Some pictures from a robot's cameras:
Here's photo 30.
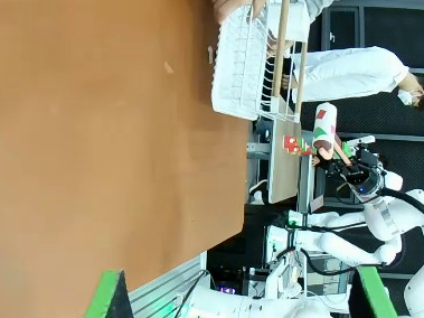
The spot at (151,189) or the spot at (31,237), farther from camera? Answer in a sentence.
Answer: Depth comparison of the spot at (151,189) and the spot at (31,237): the farther is the spot at (151,189).
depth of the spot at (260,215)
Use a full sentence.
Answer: The distance from the camera to the spot at (260,215) comes out to 201.7 cm.
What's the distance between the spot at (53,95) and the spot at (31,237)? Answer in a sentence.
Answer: The real-world distance between the spot at (53,95) and the spot at (31,237) is approximately 15.8 cm.
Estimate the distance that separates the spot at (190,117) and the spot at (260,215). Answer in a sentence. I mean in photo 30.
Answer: distance from the spot at (190,117) to the spot at (260,215) is roughly 128.0 cm
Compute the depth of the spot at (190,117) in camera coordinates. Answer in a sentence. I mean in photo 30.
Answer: The distance between the lens and the spot at (190,117) is 82.5 cm.
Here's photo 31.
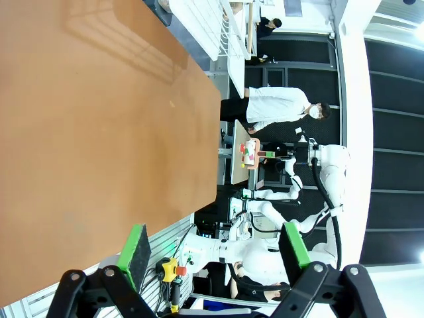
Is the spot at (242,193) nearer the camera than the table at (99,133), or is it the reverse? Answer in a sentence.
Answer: Measured from the camera, the closer of the spot at (242,193) and the table at (99,133) is the table at (99,133).
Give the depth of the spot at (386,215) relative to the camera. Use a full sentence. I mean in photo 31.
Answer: The distance from the camera to the spot at (386,215) comes out to 267.9 cm.
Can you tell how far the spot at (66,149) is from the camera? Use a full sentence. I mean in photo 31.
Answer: The distance from the camera to the spot at (66,149) comes out to 33.3 cm.
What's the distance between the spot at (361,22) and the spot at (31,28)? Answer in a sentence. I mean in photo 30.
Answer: The distance of the spot at (361,22) from the spot at (31,28) is about 324.2 cm.
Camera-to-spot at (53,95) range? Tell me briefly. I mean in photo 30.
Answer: The camera depth at the spot at (53,95) is 43.1 cm.
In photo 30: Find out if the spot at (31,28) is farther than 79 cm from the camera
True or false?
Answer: False.
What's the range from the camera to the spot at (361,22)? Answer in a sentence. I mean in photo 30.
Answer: The camera sees the spot at (361,22) at a depth of 311.4 cm.
